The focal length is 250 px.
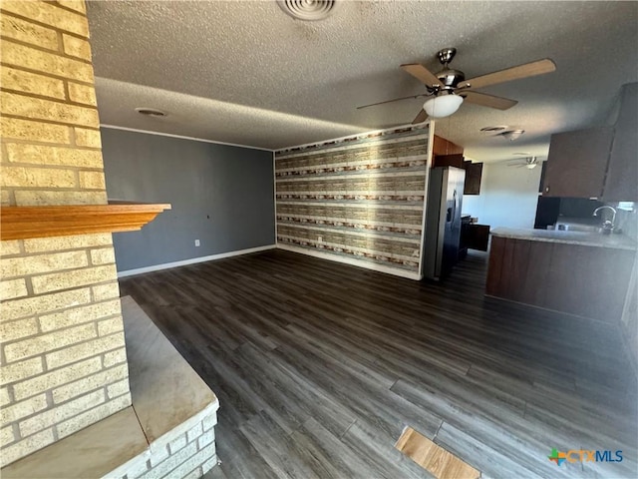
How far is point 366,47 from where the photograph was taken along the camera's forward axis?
1827mm

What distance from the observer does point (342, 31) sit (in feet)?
5.39

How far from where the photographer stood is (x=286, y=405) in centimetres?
171

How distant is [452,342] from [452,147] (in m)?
4.18

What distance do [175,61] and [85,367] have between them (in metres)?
2.21

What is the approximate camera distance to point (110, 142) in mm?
3930

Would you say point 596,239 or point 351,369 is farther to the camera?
point 596,239

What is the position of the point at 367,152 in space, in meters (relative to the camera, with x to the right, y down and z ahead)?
(0.87, -1.57, 4.49)

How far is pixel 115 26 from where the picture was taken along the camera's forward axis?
161 centimetres

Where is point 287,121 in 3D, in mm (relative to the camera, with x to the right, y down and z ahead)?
(-460, -1732, 3670)

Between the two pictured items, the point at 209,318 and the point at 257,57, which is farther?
the point at 209,318

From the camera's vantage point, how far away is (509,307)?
3.12m

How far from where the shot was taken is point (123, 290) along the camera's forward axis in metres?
3.62

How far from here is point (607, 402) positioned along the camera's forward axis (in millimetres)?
1732

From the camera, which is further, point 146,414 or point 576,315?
point 576,315

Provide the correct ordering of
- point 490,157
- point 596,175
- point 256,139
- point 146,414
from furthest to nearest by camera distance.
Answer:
point 490,157 > point 256,139 > point 596,175 > point 146,414

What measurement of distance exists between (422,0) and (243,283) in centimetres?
370

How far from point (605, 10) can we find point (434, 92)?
0.94 metres

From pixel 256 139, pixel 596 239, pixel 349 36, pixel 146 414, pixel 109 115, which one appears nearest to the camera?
pixel 146 414

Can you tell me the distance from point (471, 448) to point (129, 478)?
1717 millimetres

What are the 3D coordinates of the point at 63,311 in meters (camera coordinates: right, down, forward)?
(-1.09, 0.31, 1.06)

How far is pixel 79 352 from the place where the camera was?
3.67ft

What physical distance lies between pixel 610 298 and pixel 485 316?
4.14 feet
